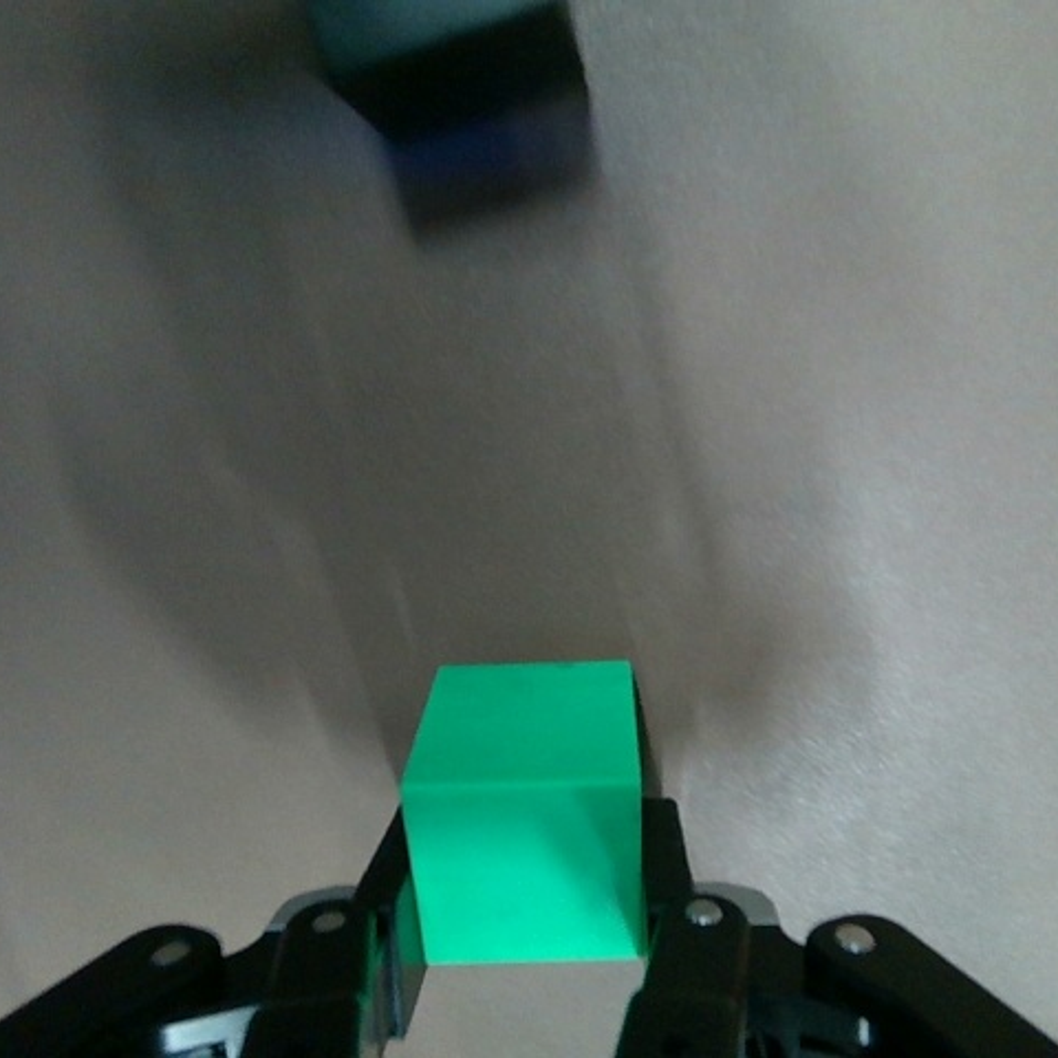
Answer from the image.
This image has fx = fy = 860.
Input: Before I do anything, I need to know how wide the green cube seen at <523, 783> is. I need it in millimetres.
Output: Somewhere near 35 mm.
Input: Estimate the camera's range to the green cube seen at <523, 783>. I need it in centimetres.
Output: It's 12.5 cm away.
